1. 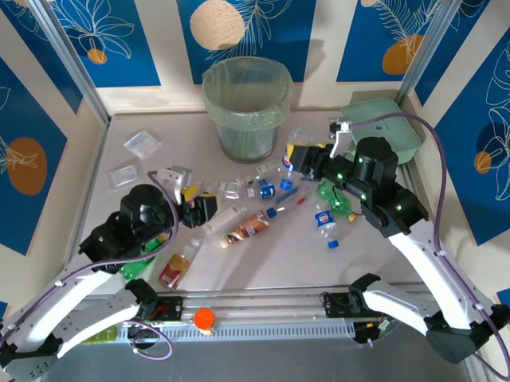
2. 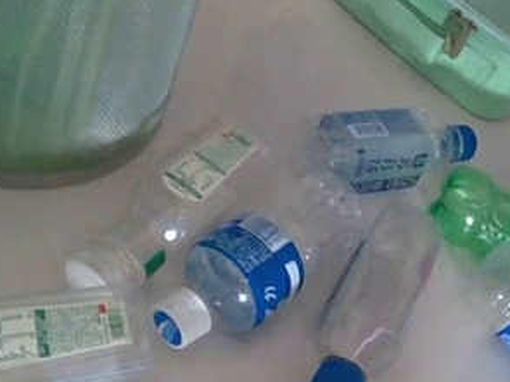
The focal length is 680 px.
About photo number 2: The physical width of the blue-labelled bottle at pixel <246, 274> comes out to 0.060 metres.
